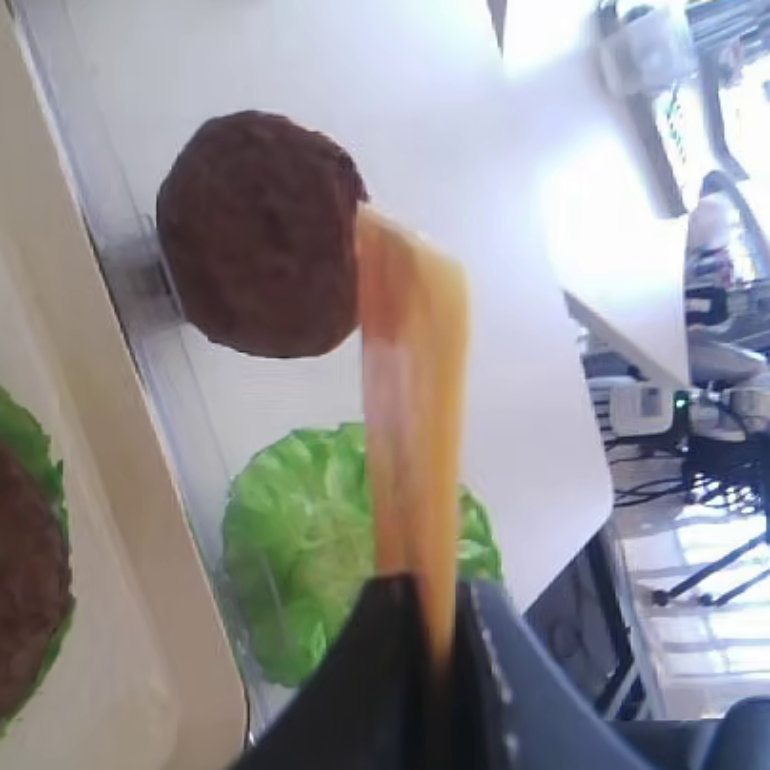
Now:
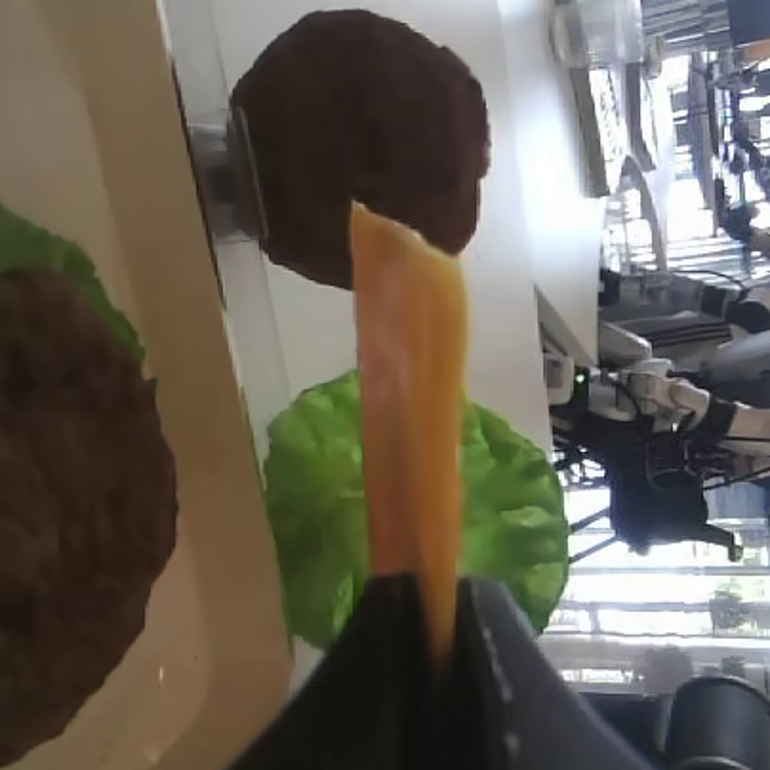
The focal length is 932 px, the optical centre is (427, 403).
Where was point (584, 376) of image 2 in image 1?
[683, 400]
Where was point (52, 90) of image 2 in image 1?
out of view
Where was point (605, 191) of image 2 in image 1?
[682, 210]
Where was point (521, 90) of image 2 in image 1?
[561, 130]
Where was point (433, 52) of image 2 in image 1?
[306, 138]
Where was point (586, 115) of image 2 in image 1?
[651, 138]
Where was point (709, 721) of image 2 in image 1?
[751, 743]
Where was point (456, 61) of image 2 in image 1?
[327, 143]
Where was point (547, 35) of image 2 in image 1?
[594, 69]
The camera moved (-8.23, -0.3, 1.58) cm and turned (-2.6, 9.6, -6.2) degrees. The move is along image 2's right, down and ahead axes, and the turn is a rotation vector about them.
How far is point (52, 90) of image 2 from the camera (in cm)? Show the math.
Match in image 1: out of view, so can't triangulate
Estimated depth ~ 24.3 cm
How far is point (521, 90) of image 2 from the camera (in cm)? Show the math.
Match in image 1: (561, 130)
Lens distortion: small
Without the rotation = (561, 130) rotated by (2.6, -9.6, 6.2) degrees = (436, 95)
Shift in x = 436 - 521 = -85 px
Pixels from centre = 436 - 427 = 9 px
Depth = (focal length * move right - pixels from centre * move ahead) / shift = (932 * (-8.23) - 9 * 1.58) / (-85) = (-7670.36 - 14.22) / (-85) = -7684.58 / (-85) = 90.4 cm
